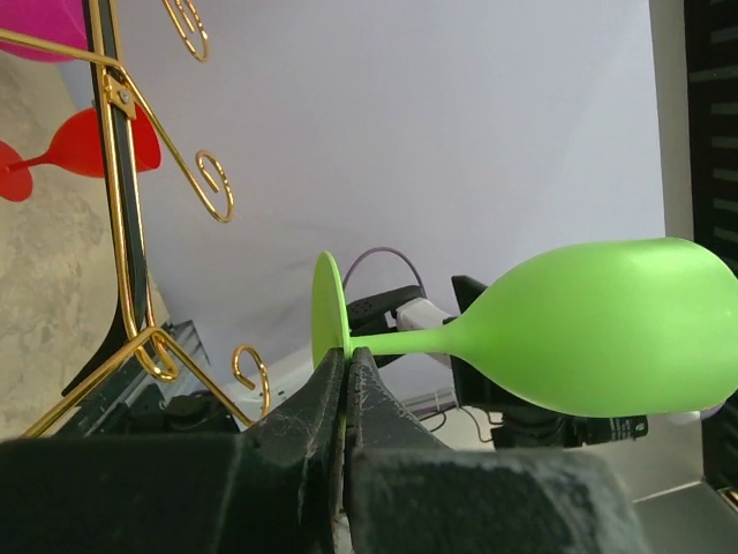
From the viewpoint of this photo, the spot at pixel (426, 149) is 77 centimetres away.
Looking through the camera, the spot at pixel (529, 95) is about 74 centimetres away.
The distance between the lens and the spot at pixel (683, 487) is 300 centimetres.
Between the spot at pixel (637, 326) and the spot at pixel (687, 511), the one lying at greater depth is the spot at pixel (687, 511).
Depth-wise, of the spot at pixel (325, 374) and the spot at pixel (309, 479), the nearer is the spot at pixel (309, 479).
